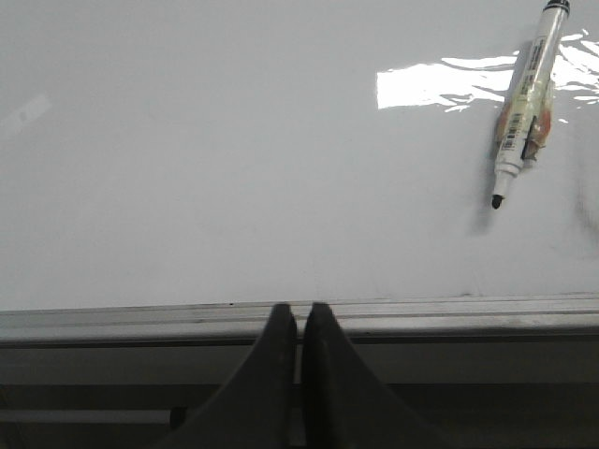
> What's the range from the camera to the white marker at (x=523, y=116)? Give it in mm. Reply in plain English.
Approximately 270 mm.
